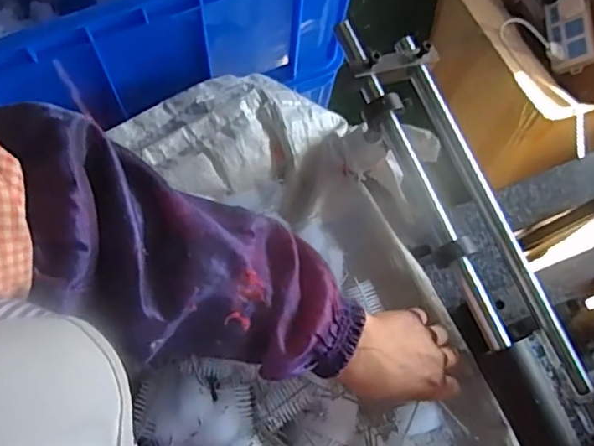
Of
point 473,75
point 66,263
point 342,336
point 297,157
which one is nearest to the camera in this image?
point 66,263

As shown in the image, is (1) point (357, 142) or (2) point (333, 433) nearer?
(2) point (333, 433)

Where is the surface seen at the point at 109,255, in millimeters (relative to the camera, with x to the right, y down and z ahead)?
(-105, 18, 321)

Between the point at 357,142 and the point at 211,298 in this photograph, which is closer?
the point at 211,298

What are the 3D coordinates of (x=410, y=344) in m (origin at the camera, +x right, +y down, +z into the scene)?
(0.086, 0.092, 0.443)

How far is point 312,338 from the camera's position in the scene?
1.218 ft

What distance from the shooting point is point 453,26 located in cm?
121.9

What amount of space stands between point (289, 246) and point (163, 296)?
0.090 metres

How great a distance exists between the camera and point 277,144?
2.076ft

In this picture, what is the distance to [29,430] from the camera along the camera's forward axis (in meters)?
0.187

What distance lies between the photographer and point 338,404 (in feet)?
1.512

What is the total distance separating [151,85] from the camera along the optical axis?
26.46 inches

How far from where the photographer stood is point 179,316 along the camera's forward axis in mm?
339

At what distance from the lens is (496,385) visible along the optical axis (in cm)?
45.5

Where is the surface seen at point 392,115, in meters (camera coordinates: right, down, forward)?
(0.081, -0.091, 0.509)

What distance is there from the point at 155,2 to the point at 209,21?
151mm

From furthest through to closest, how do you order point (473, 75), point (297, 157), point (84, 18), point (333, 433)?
point (473, 75) → point (297, 157) → point (84, 18) → point (333, 433)

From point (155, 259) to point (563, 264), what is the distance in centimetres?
43.5

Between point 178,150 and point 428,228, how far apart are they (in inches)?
10.40

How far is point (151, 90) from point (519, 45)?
82.3 centimetres

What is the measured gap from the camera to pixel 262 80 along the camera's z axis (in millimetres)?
669

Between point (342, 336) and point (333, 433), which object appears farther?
point (333, 433)

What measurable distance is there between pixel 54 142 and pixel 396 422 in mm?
368
